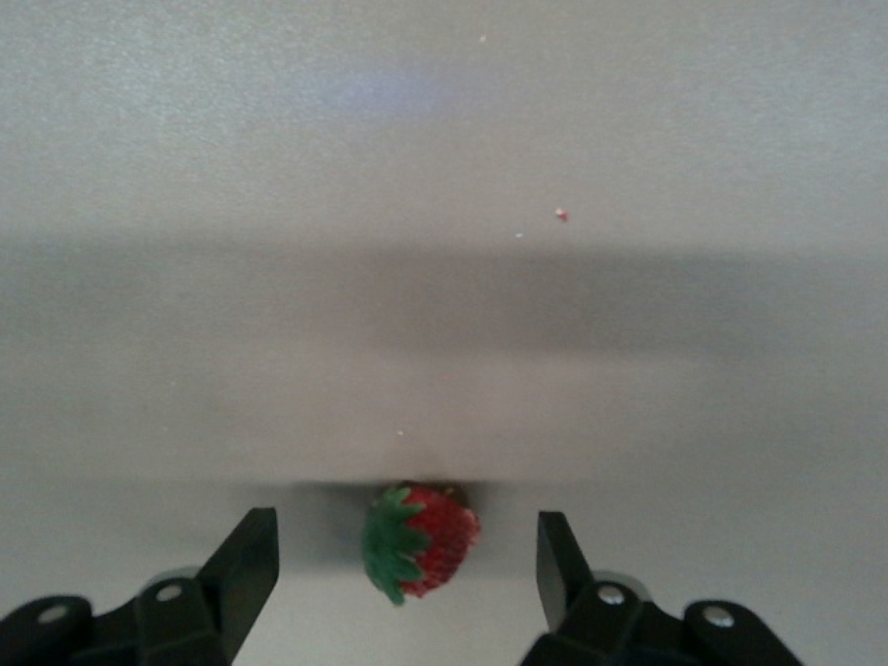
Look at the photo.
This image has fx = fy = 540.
whats the distance to the strawberry from the gripper fingers
In centimeters, please.
1.0 cm
